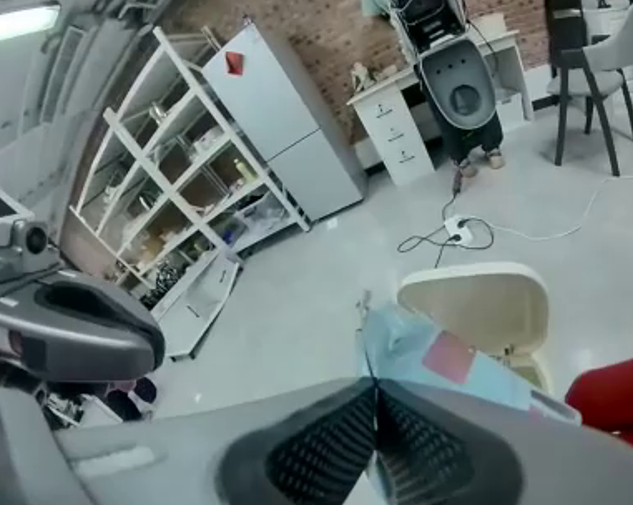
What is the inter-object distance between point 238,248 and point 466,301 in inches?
99.80

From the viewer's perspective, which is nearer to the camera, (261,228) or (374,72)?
(374,72)

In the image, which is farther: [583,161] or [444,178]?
[444,178]

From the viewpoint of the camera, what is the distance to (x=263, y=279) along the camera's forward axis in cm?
209.2

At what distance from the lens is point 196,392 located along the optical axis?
155.4cm

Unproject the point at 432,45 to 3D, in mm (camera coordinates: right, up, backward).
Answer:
(511, 1027, -940)

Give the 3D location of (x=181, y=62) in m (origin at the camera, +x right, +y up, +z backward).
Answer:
(-1.024, 1.323, -1.527)

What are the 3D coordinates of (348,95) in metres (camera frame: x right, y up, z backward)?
(0.222, 1.360, -1.981)

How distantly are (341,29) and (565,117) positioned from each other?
176.4cm

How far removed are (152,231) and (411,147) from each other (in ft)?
10.539

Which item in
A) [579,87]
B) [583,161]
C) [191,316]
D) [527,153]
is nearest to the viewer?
[579,87]

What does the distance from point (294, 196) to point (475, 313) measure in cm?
194.5

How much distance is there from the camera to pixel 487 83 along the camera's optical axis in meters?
0.914

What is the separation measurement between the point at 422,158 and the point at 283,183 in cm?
110.5

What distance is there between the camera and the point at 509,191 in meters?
1.072

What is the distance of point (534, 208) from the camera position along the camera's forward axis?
0.901 m

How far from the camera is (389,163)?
1753mm

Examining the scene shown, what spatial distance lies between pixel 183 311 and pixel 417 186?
202.2 centimetres

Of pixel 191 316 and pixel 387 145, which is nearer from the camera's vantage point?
pixel 387 145

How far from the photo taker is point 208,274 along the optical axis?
224.5cm

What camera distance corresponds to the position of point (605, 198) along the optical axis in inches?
25.50

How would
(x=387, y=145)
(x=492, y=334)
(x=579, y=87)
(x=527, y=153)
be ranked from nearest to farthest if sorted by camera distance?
(x=492, y=334) < (x=579, y=87) < (x=527, y=153) < (x=387, y=145)

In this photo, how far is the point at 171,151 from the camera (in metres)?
2.719
